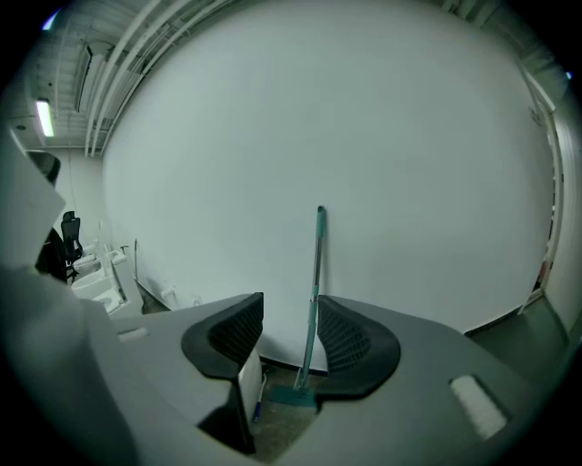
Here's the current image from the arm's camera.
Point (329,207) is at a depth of 41.7cm.
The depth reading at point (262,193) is 46.8cm.
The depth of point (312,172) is 41.1cm.
